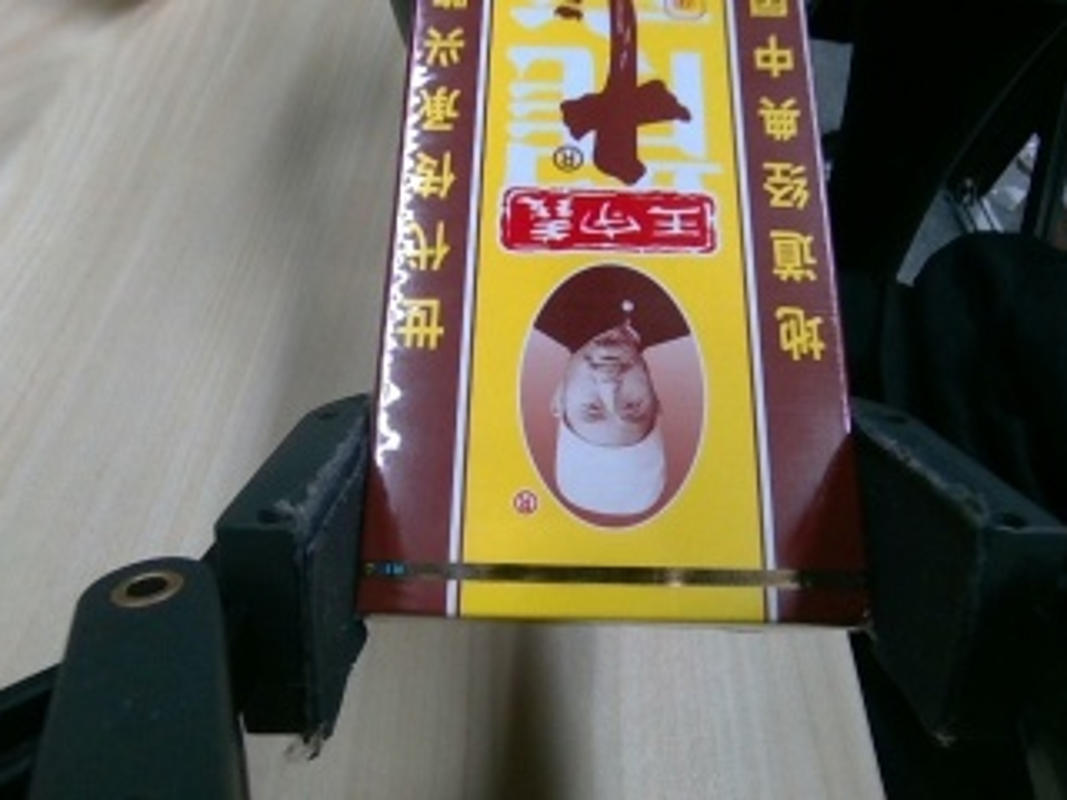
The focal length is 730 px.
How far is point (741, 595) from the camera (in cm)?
7.5
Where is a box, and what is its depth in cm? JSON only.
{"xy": [611, 481], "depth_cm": 7.8}
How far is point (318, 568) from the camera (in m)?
0.067
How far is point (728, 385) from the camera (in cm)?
8.2
